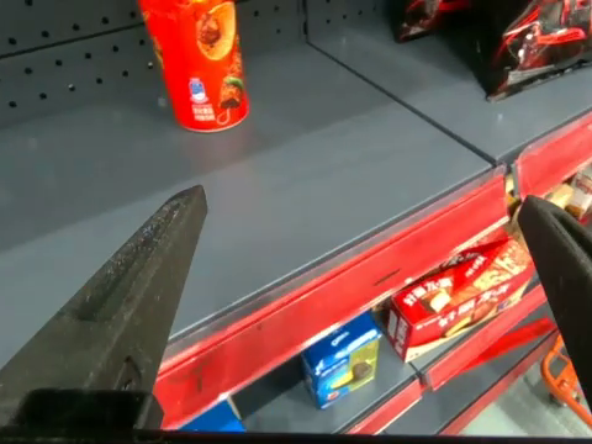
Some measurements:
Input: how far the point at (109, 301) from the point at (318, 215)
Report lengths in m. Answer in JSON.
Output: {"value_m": 0.199}
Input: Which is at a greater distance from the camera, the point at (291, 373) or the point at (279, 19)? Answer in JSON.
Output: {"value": "point at (291, 373)"}
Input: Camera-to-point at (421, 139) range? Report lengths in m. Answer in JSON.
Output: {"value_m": 0.334}
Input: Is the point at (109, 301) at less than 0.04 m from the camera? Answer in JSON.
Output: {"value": false}
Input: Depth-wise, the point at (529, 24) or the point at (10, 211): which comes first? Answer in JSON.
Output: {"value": "point at (10, 211)"}
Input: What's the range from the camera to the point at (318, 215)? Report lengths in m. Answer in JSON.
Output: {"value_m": 0.277}
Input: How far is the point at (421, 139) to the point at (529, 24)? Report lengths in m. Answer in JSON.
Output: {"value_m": 0.148}
